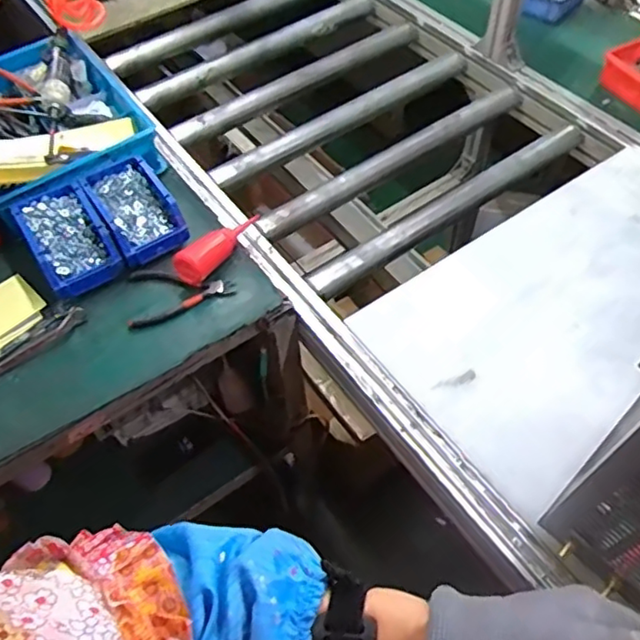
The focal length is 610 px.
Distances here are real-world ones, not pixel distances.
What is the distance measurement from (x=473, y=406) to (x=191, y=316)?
1.285ft

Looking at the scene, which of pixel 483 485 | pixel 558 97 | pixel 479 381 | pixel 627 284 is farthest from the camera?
pixel 558 97

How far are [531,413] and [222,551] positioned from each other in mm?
516

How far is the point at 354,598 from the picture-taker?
0.349m

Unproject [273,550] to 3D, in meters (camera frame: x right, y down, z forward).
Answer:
(-0.028, 0.140, 0.369)

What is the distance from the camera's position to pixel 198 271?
828 millimetres

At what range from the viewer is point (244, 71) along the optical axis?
4.175ft

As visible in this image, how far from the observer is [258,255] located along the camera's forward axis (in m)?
0.912

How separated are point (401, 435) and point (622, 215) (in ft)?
1.669

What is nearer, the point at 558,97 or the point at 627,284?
the point at 627,284

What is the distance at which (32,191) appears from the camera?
86.4 centimetres

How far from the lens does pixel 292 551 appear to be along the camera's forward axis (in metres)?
0.378

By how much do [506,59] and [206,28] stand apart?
62.9 centimetres

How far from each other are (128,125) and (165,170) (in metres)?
0.090

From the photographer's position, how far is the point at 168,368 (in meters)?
0.778

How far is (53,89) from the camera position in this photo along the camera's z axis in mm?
933

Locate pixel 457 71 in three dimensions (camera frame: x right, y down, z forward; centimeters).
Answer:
(27.7, -50.0, 122.2)

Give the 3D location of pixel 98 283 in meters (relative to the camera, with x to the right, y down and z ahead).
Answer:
(-0.309, -0.051, 0.845)

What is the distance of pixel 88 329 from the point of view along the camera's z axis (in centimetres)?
81.8

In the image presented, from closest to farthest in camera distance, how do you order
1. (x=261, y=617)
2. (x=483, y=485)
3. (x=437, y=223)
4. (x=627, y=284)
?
1. (x=261, y=617)
2. (x=483, y=485)
3. (x=627, y=284)
4. (x=437, y=223)

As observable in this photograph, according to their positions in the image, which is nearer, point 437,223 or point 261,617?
point 261,617

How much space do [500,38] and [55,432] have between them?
3.295 feet

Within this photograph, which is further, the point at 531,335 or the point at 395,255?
the point at 395,255
